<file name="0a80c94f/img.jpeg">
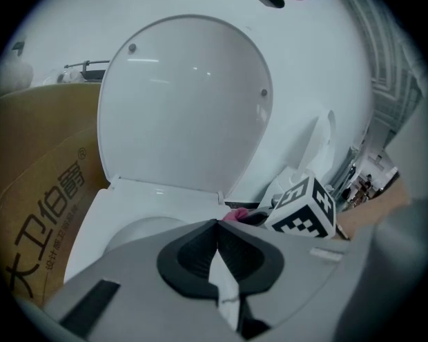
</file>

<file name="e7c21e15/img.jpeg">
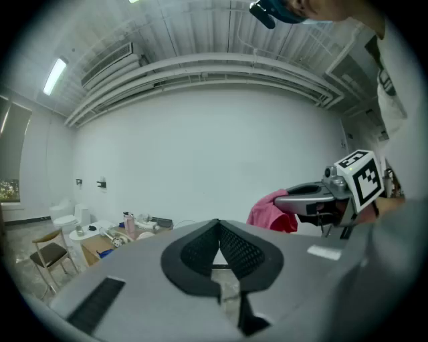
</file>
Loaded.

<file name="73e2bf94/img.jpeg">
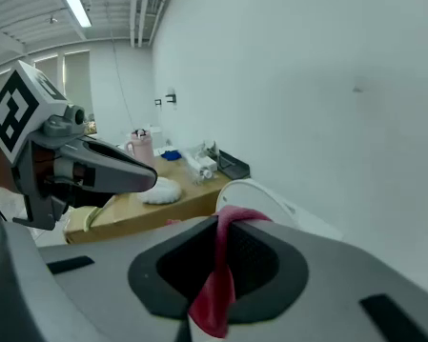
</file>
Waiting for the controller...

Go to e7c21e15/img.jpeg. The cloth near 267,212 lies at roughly 16.2 centimeters from the camera.
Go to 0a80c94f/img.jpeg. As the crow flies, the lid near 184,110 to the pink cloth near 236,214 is 25.2 centimeters.
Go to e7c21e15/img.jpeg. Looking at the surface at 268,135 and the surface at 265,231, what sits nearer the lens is the surface at 265,231.
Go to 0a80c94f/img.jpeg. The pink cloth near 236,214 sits 23.5 centimeters from the camera.
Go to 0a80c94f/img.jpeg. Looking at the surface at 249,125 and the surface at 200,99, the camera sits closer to the surface at 200,99.
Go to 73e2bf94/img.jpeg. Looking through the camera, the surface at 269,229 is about 8.5 centimeters away.
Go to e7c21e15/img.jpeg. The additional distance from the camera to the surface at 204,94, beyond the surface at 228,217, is 18.4 centimeters.
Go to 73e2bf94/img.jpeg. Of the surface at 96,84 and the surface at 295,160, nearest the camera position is the surface at 295,160.
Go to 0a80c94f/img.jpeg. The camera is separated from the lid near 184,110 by 17.9 centimeters.
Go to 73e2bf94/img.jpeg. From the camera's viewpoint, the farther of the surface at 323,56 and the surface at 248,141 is the surface at 248,141.
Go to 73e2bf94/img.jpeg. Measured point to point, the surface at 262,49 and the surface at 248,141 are 42.0 centimeters apart.
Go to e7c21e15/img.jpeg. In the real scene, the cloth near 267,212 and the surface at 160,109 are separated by 182.0 centimeters, point to point.
